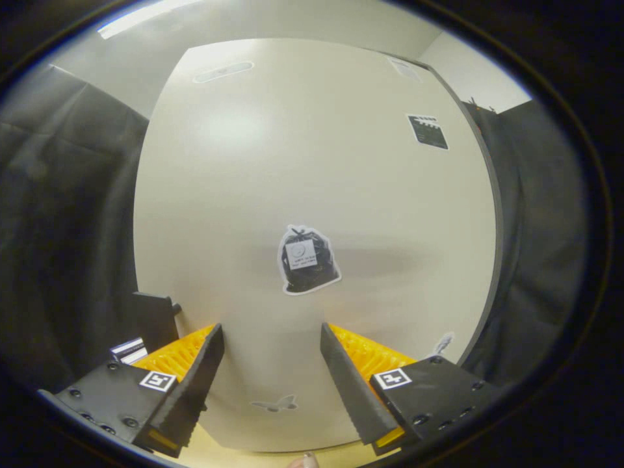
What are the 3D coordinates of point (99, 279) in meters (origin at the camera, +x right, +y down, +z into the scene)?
(-0.559, 0.135, 0.342)

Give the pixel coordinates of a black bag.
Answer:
[306,259]

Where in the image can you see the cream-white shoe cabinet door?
(311, 195)

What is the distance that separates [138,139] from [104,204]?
28.6cm

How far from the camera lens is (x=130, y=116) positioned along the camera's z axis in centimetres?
38.5

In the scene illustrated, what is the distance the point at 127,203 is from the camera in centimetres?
46.5

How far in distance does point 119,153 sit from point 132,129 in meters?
0.117

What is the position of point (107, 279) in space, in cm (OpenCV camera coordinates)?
(-55.5, 14.2, 37.0)

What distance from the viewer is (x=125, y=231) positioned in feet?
1.520

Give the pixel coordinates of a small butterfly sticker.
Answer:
[281, 404]

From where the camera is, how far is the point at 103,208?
0.362 m

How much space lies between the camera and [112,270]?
1.284 ft

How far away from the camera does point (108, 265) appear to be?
380 mm

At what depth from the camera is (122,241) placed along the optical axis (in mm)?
448

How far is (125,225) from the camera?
0.461 metres
